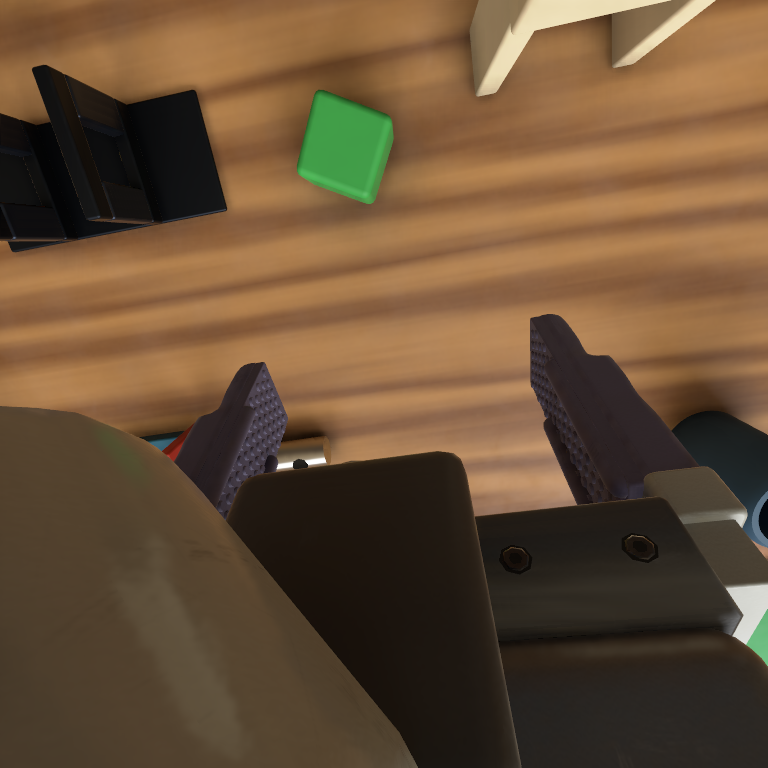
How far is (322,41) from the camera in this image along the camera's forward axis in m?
0.285

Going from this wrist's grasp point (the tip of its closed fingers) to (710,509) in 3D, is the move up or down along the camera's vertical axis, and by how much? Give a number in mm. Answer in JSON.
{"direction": "down", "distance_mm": 26}

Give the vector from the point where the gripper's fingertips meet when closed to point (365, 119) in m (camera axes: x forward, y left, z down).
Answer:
(0.097, 0.017, -0.154)

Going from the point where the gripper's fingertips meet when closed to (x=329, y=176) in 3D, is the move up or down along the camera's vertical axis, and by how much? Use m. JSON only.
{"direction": "up", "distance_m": 0.125}

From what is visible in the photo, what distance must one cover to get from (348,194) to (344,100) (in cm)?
5.1

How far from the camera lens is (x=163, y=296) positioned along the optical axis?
345 millimetres

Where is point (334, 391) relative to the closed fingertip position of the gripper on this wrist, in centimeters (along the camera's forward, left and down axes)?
(20.7, 4.8, 1.1)

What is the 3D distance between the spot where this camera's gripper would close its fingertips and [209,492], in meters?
0.078

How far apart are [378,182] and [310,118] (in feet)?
0.192

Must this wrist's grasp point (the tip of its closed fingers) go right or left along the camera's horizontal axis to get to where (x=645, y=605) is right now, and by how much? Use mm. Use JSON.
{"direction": "right", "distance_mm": 29}

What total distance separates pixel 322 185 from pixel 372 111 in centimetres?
5.4

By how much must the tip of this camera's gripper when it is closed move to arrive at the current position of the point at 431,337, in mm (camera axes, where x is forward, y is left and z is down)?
(188, -33, -33)

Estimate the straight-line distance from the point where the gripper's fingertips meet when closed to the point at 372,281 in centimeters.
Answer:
19.2

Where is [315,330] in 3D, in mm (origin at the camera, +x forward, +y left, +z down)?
(348, 56, -44)

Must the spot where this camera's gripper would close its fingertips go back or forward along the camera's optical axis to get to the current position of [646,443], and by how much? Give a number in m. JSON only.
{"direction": "back", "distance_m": 0.069}

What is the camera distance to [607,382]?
10.8cm

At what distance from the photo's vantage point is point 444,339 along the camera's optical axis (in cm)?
34.6

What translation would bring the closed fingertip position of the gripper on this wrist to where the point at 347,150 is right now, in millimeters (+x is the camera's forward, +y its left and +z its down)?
(102, 28, -139)

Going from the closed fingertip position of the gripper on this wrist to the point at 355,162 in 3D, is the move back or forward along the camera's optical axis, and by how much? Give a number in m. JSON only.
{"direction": "forward", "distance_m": 0.104}

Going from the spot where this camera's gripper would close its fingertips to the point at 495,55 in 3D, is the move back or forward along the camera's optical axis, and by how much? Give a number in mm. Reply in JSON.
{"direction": "forward", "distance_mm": 69}
